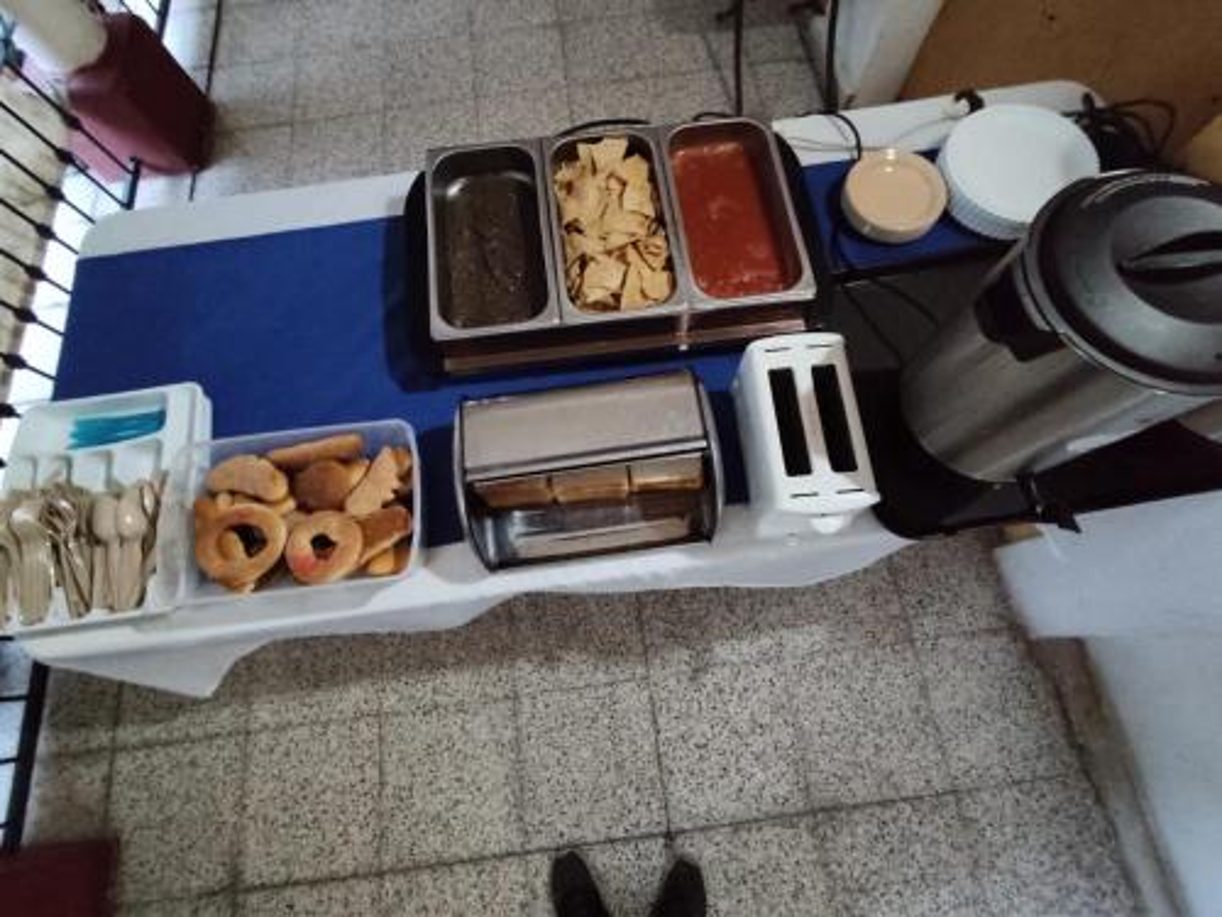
(1) Guess how far the blue table runner is from the lens. Answer in m.
Solution: 1.34m
(2) Work out how far the stainless steel chafing tray at pixel 548,270 is from the camera's viewpoint. Answer in m.
Solution: 1.26m
(3) Tell me if the metal lid at pixel 582,426 is nearer to the camera than 2.4m. Answer yes or no.
Solution: yes
(4) Estimate the real-world distance between the metal lid at pixel 582,426 and the blue table runner at pixel 336,341. Answer in m.
Solution: 0.49m
